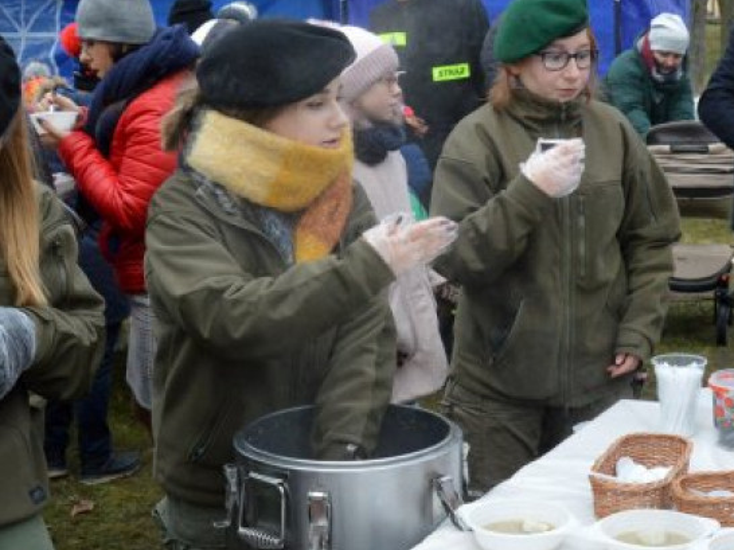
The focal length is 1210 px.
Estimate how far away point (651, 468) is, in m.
2.409
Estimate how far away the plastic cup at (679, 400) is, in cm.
282.0
